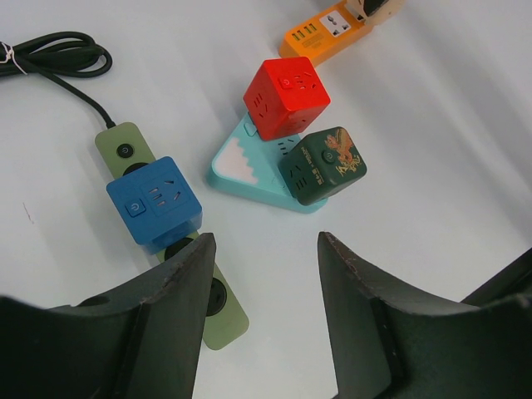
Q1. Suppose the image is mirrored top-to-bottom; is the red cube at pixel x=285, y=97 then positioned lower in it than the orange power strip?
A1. no

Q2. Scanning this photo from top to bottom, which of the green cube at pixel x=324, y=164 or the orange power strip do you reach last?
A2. the green cube

